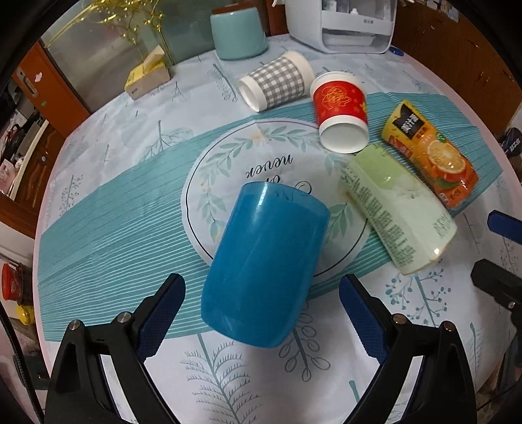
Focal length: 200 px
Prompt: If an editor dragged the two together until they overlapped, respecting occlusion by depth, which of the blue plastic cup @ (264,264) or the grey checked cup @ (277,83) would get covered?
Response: The grey checked cup

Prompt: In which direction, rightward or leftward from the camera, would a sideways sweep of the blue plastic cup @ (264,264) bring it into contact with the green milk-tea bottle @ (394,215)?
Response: Rightward

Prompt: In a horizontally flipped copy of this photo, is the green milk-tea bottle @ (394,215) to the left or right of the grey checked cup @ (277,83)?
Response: Left

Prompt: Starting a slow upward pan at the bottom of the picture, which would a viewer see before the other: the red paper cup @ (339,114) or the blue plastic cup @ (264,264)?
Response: The blue plastic cup

